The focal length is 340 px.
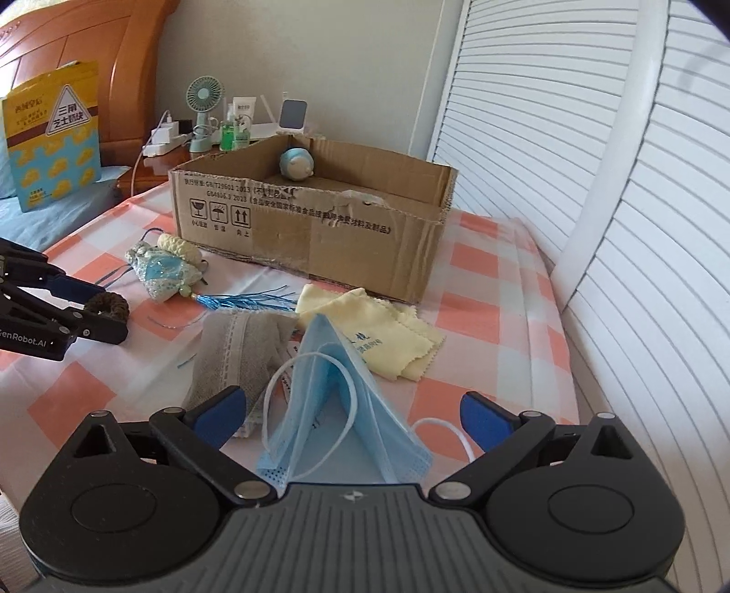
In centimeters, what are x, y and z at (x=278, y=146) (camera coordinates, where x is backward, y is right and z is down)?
(-44.0, -10.7, -23.9)

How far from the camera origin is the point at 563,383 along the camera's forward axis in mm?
234

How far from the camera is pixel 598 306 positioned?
309 mm

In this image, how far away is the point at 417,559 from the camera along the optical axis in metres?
0.04

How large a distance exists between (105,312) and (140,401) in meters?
0.09

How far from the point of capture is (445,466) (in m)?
0.17

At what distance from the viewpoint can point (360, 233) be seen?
0.830ft

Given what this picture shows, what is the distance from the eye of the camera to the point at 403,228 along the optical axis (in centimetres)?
24.0

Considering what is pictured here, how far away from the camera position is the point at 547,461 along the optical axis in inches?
2.97

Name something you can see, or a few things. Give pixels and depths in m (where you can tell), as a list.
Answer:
- mask (339, 410)
- plain pale wall (297, 54): 0.786 m

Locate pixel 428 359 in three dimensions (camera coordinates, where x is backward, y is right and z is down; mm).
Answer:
(-236, 53, 33)

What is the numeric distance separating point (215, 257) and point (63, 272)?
0.487 feet

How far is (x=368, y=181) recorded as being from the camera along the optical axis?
467 millimetres

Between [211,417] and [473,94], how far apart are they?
0.89 meters

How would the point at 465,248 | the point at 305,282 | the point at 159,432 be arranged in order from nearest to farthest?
the point at 159,432 → the point at 305,282 → the point at 465,248

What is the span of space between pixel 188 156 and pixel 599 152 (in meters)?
0.87

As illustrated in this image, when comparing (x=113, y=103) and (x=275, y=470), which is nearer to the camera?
(x=275, y=470)

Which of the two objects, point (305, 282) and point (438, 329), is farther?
point (305, 282)
